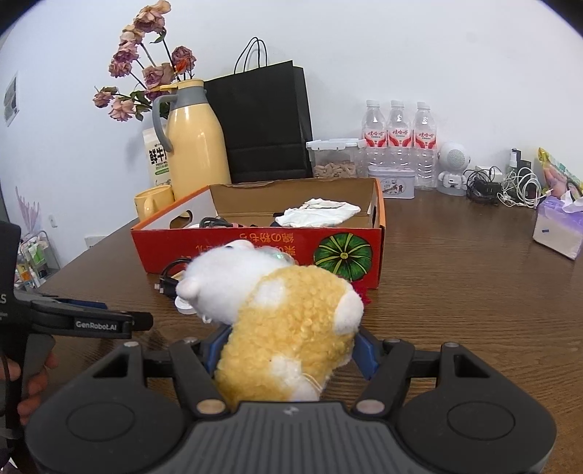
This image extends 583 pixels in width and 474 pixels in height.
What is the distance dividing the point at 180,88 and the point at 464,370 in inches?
25.17

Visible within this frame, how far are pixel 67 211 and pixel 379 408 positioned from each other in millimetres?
1686

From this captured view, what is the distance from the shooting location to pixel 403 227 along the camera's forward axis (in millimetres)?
422

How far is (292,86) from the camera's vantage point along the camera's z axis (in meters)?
0.511

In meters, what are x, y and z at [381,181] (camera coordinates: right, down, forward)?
(0.194, -0.177, 0.551)

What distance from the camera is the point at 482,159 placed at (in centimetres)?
56.2

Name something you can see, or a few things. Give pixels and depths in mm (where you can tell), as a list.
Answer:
- box (255, 236)
- plush (288, 328): 103 mm

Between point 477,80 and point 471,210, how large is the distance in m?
0.377

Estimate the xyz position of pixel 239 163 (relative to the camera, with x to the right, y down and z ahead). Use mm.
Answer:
(-133, -250, 647)

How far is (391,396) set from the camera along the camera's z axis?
0.199 feet

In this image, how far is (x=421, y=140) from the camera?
55.0 cm

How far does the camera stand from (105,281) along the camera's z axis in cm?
36.0

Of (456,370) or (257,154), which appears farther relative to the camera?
(257,154)

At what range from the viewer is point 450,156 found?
0.539 m

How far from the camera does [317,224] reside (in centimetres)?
30.8

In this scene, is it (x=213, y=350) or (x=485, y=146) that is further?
(x=485, y=146)

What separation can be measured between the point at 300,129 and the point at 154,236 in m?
0.407

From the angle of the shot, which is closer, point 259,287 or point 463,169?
point 259,287
